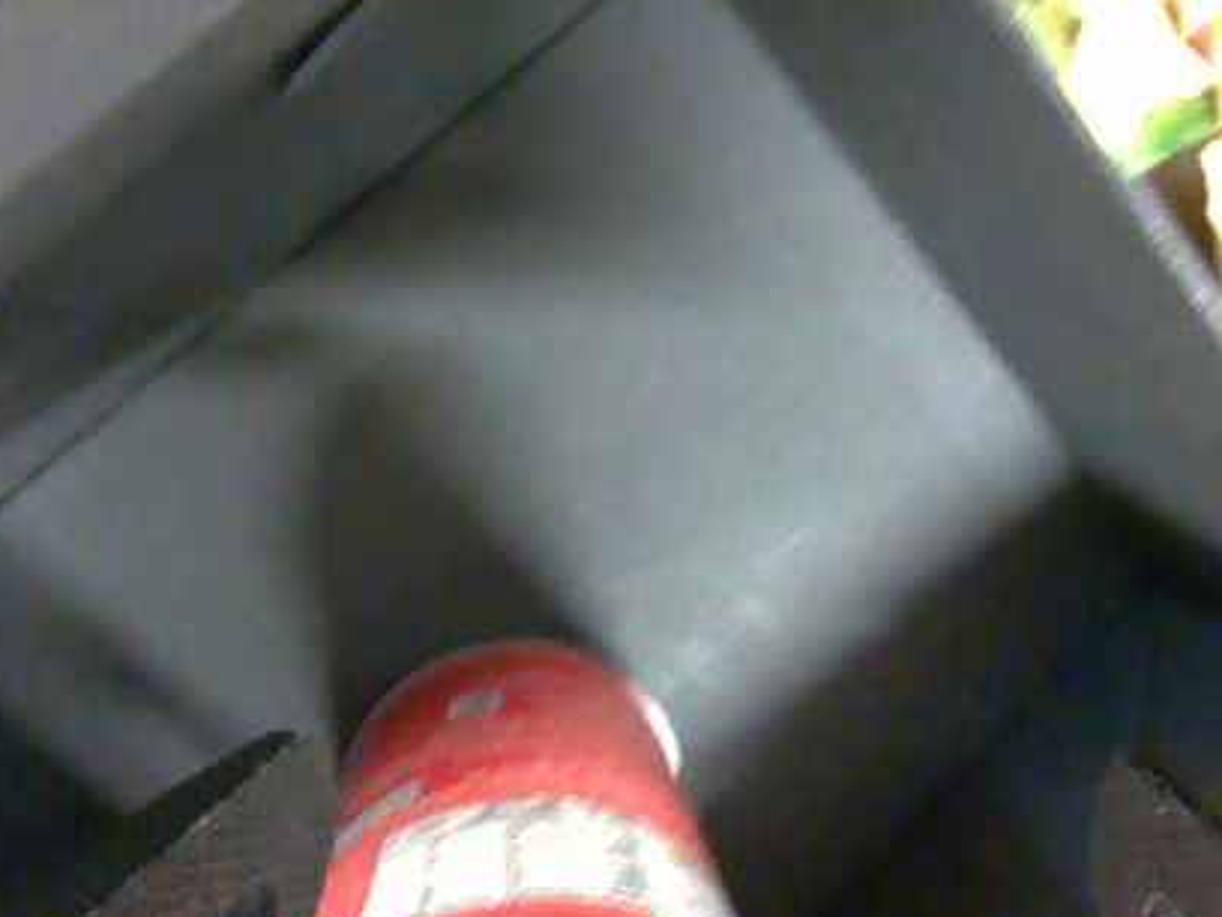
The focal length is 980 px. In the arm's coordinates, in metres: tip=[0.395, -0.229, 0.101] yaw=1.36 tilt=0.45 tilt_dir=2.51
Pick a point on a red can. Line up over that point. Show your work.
Red can: pixel (522, 858)
Where the gripper would land: (599, 581)
Gap right in the image ≈ -0.017 m
Gap up in the image ≈ -0.018 m
Image right, in the arm's axes = (cos(yaw), sin(yaw)) = (cos(1.36), sin(1.36)) = (0.209, 0.978)
Image up, in the arm's axes = (-sin(yaw), cos(yaw)) = (-0.978, 0.209)
Move = gap right * image right + gap up * image up = -0.017 * (0.209, 0.978) + (-0.018) * (-0.978, 0.209) = (0.014, -0.020) m
New position = tip + move = (0.395, -0.229) + (0.014, -0.020) = (0.409, -0.249) m
Length of the move = sqrt(0.014^2 + (-0.020)^2) = 0.024 m
Lined up to begin with (within 0.02 m)? 0.024 >= 0.02, so no
